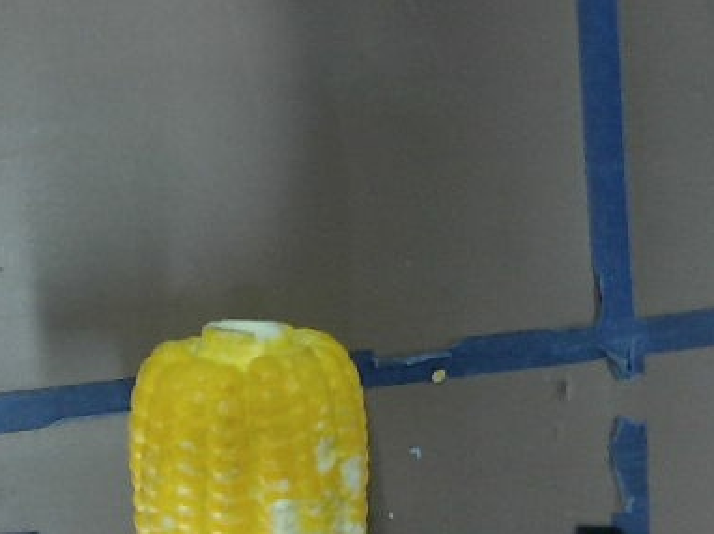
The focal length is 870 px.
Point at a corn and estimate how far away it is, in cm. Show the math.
Location: (247, 422)
Edge pixels: (136, 505), (365, 502)
Size in pixels = sqrt((365 - 136)^2 + (505 - 502)^2) = 229 px
Physical size: about 4.8 cm
Depth = focal length * physical size / size in pixels = 870 * 4.8 / 229 = 18.2 cm
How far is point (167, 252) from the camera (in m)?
0.21
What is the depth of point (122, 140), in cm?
20.5
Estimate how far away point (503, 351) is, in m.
0.22
